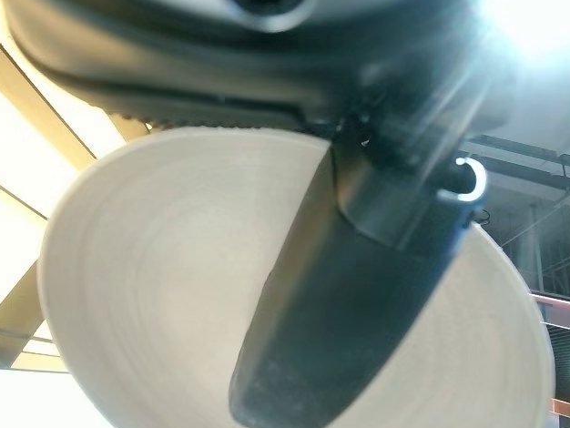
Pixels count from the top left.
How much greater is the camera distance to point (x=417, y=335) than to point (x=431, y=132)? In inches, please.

1.3

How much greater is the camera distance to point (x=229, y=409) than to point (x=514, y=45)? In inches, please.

1.3

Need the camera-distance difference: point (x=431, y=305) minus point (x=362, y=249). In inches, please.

1.0

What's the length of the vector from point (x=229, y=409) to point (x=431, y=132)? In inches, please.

3.3

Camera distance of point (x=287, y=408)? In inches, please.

2.7

